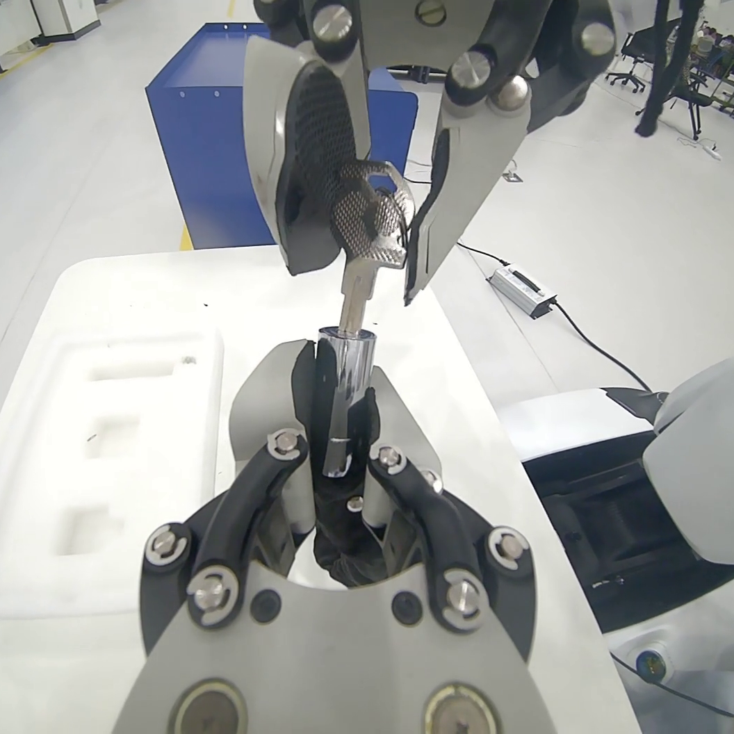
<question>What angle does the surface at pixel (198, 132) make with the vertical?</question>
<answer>about 4°</answer>
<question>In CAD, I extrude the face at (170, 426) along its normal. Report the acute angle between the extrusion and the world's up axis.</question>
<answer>about 2°</answer>
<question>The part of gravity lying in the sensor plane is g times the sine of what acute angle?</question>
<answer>about 38°</answer>
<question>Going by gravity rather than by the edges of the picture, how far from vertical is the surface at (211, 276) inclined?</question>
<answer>about 90°</answer>
